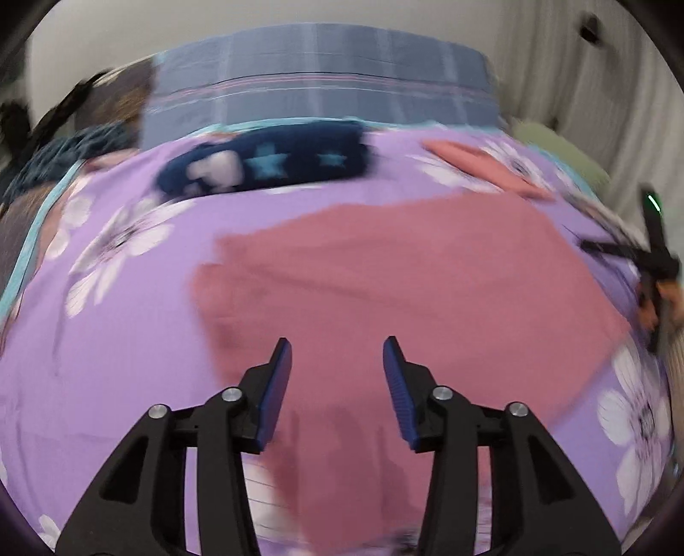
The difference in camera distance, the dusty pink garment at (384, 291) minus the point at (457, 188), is -0.122 m.
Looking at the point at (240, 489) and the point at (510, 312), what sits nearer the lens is the point at (240, 489).
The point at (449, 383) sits 0.166 m from the camera.
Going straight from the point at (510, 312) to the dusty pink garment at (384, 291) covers 0.124 m.
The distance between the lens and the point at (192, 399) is 0.149 m.
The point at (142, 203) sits 0.366 m from the camera.
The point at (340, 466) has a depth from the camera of 0.125 m.
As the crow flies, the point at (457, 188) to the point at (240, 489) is 0.398 m.
